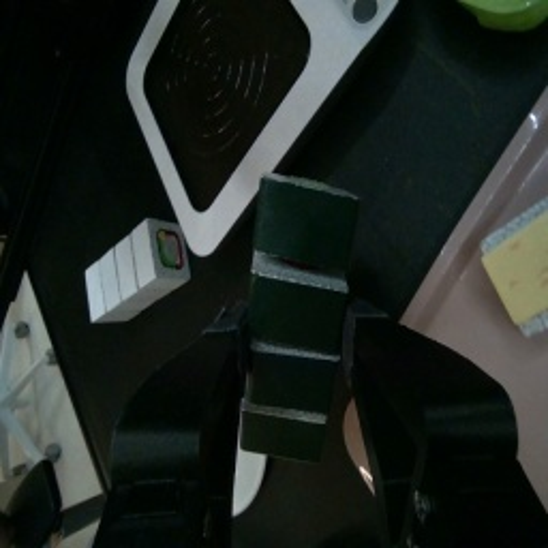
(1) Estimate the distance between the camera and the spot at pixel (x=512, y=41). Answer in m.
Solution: 0.158m
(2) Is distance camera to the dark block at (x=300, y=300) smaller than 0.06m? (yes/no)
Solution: no
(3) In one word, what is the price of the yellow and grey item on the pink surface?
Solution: Unknown
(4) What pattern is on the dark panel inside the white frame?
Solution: It has broken, light-coloured rings arranged in concentric circles.
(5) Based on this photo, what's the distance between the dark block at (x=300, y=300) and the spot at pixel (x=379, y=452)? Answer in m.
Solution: 0.046m
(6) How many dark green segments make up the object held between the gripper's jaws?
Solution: Four segments
